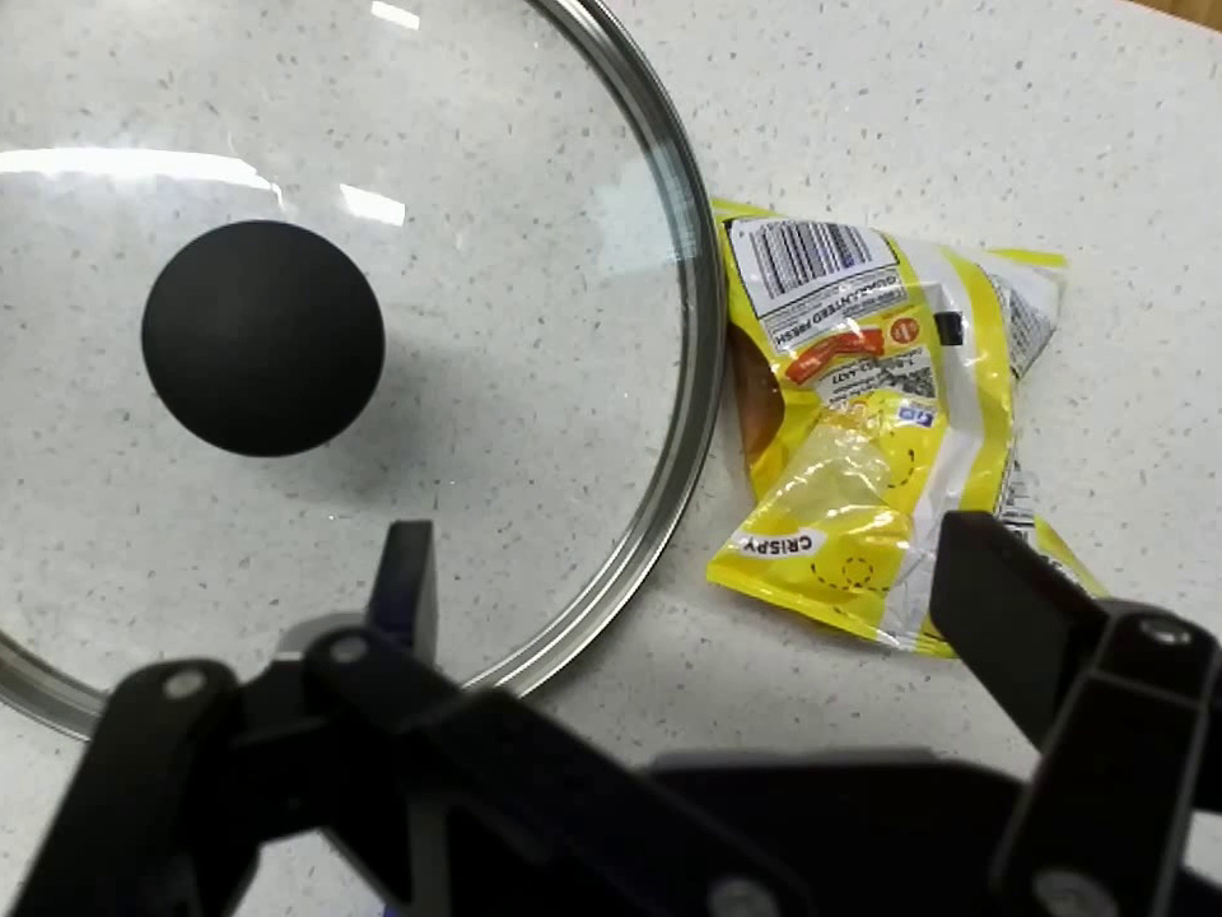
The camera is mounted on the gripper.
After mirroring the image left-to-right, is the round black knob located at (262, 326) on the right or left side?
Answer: right
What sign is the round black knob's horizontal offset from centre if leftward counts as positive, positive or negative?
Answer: positive
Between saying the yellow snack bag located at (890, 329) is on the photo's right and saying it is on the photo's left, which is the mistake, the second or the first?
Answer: the second
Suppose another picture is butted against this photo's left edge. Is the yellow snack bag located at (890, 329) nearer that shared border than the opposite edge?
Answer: no
